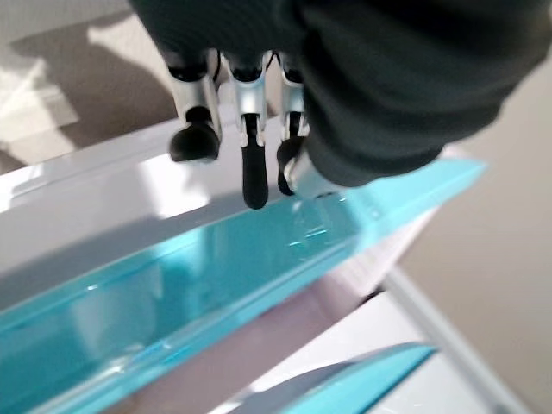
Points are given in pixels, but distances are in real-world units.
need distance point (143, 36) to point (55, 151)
309 mm
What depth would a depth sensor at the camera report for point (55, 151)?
586 mm
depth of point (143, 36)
543 mm
